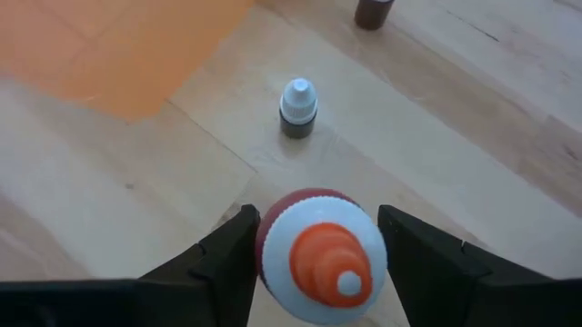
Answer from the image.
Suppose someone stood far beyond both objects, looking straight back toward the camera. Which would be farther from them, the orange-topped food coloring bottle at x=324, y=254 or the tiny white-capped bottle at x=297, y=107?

The orange-topped food coloring bottle

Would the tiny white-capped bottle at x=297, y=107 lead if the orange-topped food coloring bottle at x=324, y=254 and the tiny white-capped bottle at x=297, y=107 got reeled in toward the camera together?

No

